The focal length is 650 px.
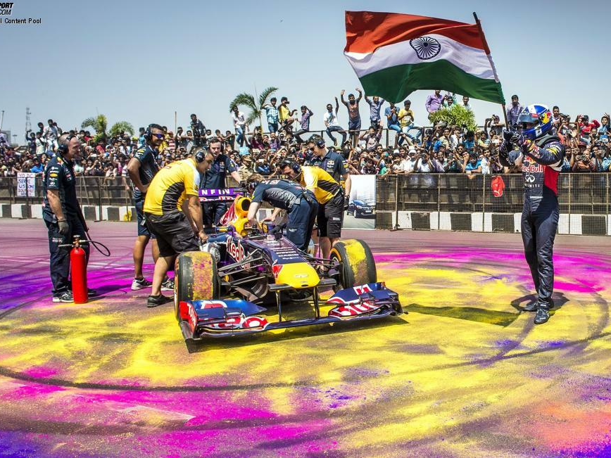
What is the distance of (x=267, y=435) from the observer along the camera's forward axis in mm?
3686

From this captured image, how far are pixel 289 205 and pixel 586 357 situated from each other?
3.89m

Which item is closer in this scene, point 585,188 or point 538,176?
point 538,176

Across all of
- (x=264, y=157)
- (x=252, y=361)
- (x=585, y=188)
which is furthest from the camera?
(x=264, y=157)

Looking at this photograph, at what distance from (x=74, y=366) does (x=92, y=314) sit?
198 cm

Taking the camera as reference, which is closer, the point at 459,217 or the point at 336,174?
the point at 336,174

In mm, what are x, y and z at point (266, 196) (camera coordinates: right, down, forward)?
(-479, -397, 7963)

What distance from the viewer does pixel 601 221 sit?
14.5 meters

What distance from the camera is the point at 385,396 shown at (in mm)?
4240

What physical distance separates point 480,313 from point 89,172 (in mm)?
20552

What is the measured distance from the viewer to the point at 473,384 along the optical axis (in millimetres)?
4424

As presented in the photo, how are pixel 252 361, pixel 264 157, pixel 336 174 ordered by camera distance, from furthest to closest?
pixel 264 157, pixel 336 174, pixel 252 361

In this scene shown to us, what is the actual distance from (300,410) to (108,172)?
19881 mm

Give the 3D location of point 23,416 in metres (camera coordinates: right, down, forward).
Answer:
(-1.75, 1.17, 4.06)

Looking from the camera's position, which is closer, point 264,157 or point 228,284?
point 228,284

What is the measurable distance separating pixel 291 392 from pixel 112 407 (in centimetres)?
116

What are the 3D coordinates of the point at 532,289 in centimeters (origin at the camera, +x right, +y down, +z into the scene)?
(274, 73, 781)

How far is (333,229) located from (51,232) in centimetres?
373

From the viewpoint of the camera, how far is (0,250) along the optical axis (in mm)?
13302

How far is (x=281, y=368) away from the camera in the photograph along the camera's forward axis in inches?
193

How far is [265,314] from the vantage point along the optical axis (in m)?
6.81

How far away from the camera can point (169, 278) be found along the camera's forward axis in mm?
8663

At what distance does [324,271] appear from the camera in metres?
6.88
